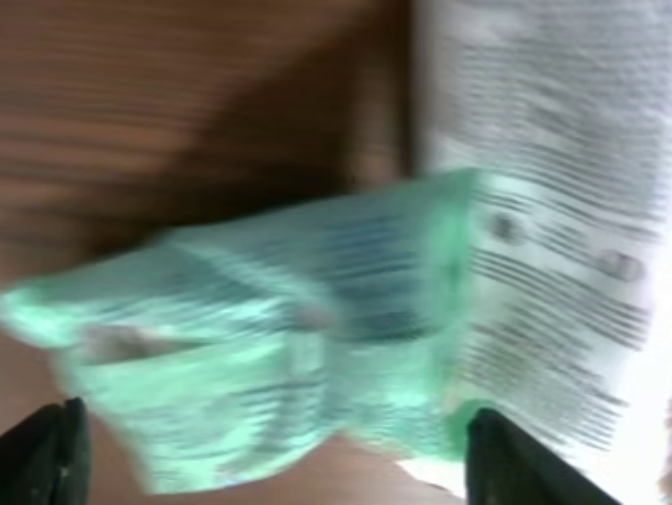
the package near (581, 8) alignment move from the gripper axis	Right by 50 millimetres and up by 65 millimetres.
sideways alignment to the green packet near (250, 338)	Left by 3 millimetres.
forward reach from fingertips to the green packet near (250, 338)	40 millimetres.
